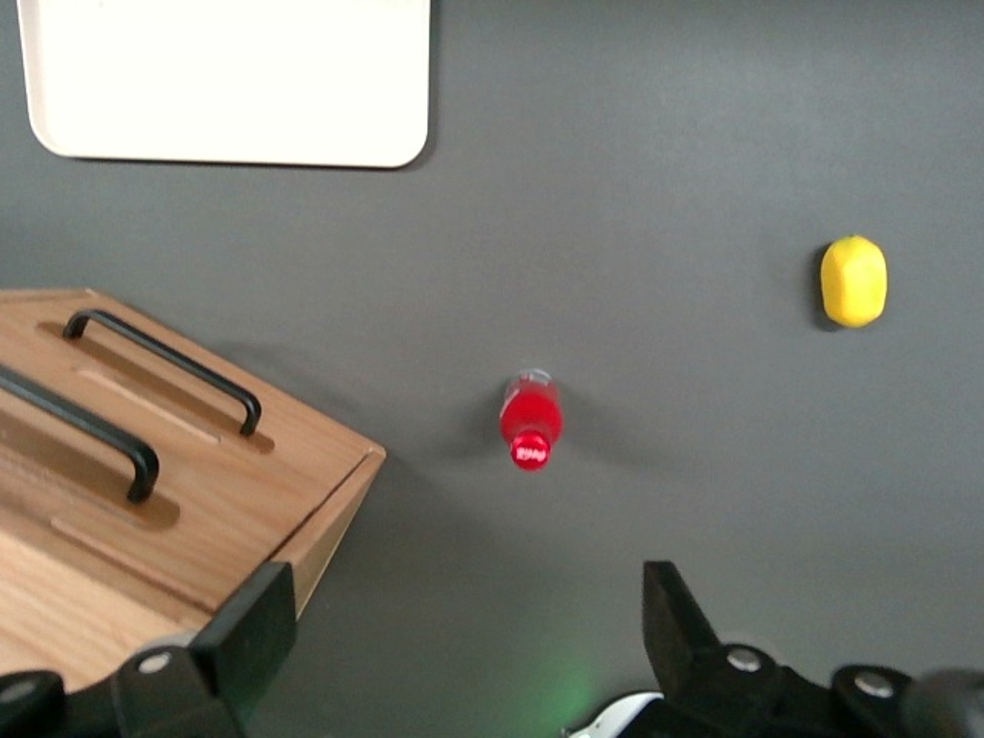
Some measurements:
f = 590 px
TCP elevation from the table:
43.7 cm
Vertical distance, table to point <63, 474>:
28.1 cm
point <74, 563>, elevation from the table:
33.0 cm
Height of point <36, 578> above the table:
33.4 cm
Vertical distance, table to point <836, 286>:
3.4 cm
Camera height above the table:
57.9 cm
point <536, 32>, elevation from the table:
0.0 cm
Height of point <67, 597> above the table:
33.4 cm
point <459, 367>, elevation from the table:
0.0 cm
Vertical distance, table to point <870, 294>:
4.8 cm
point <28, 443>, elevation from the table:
27.0 cm
